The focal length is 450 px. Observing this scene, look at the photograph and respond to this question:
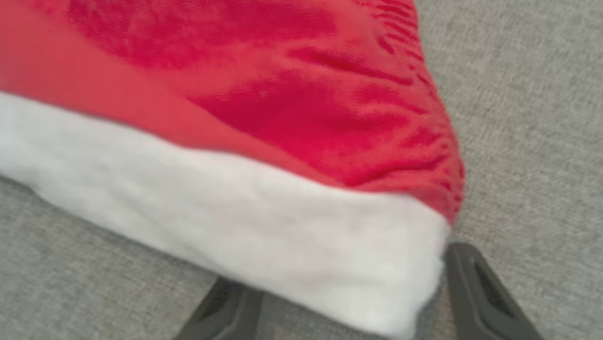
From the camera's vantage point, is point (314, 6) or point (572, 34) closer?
point (314, 6)

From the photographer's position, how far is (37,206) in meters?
0.122

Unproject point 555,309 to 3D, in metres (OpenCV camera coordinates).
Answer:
(0.054, 0.029, 0.089)

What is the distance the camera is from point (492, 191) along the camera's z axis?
102mm

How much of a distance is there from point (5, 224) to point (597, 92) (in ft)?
0.510

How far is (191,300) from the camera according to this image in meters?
0.104

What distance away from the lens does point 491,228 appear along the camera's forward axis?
9.9 centimetres

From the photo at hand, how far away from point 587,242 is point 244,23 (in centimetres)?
8.8

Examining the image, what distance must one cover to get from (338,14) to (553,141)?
60mm

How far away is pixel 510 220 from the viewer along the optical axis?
99mm

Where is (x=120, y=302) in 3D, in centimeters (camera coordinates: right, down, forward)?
(-4.2, 3.1, 10.7)

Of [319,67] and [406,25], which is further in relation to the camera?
[406,25]

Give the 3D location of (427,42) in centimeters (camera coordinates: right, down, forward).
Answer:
(3.4, -3.4, 12.5)

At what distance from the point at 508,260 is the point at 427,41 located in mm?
63

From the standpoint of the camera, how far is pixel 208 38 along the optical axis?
10.5 cm

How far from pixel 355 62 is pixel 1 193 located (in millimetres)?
101

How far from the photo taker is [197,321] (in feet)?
0.274

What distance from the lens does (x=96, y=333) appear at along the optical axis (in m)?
0.105

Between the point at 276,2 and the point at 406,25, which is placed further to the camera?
the point at 406,25

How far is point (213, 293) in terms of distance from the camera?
90 mm

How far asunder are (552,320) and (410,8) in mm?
83
